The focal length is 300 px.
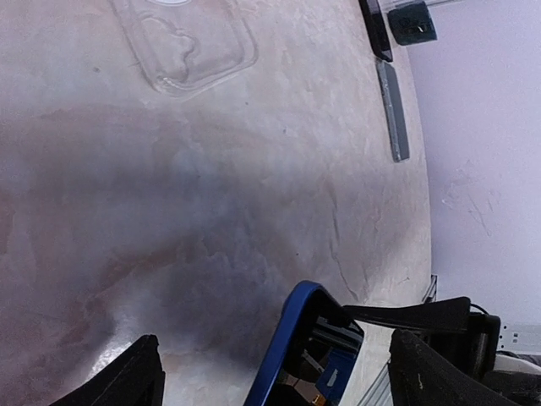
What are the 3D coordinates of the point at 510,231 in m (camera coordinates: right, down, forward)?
(0.580, 0.067, 0.559)

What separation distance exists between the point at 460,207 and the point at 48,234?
783 millimetres

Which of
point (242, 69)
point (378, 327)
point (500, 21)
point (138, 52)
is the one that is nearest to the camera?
point (138, 52)

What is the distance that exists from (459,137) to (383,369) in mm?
569

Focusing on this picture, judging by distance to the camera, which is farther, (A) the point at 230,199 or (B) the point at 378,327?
(B) the point at 378,327

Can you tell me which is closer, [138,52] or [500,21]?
[138,52]

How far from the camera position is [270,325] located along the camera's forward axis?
0.176 metres

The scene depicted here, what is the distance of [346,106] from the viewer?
27.9 centimetres

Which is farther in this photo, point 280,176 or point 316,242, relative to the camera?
point 316,242

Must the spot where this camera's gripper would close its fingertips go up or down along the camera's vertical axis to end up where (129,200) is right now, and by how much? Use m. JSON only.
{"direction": "up", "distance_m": 0.052}

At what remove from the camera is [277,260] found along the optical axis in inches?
7.29

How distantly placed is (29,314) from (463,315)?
21.1 cm

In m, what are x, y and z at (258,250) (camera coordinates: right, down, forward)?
(-0.008, 0.027, 0.171)

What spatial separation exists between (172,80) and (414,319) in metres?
0.183

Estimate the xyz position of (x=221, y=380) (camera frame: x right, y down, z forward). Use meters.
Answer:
(-0.027, 0.096, 0.142)

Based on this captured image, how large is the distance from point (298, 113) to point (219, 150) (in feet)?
0.279

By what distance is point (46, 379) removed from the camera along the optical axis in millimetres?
76

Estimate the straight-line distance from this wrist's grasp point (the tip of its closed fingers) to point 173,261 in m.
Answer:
0.061

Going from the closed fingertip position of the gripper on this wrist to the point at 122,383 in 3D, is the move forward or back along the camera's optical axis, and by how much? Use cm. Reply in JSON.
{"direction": "back", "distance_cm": 2.8}

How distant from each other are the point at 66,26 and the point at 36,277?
0.099m

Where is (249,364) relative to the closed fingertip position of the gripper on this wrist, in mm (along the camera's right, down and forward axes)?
(-14, 45, 66)

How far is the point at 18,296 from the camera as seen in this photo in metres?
0.074

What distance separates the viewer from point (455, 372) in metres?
0.060

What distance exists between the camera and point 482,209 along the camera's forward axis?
604 mm

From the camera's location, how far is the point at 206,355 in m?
0.137

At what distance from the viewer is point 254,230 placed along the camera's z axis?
170 mm

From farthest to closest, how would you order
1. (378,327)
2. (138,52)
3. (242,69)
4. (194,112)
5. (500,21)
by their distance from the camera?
(500,21)
(378,327)
(242,69)
(194,112)
(138,52)
